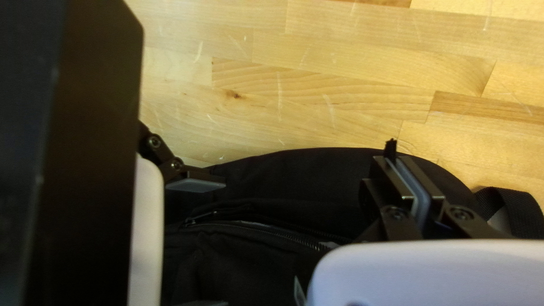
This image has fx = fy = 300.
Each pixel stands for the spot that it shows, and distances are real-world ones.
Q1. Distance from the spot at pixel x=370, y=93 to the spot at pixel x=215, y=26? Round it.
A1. 15 centimeters

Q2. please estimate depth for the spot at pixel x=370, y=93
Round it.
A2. 25 centimeters

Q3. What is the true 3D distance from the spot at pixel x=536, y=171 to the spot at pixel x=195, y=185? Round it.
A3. 27 centimeters

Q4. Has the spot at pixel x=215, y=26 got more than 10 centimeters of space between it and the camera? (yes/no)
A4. yes

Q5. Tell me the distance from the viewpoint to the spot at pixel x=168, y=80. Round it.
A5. 30 centimeters

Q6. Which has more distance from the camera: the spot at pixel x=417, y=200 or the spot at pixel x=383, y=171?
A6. the spot at pixel x=383, y=171

